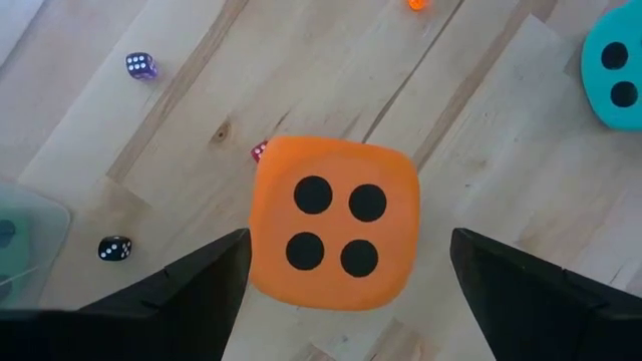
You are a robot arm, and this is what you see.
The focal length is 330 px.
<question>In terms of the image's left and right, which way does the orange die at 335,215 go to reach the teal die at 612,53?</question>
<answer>Right</answer>
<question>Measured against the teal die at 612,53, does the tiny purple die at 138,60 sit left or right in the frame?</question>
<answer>Left</answer>
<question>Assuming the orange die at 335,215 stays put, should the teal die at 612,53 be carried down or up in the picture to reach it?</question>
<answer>Down</answer>
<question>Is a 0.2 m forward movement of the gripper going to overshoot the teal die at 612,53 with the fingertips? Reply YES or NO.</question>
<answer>YES</answer>
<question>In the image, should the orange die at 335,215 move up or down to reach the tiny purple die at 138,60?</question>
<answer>Up</answer>
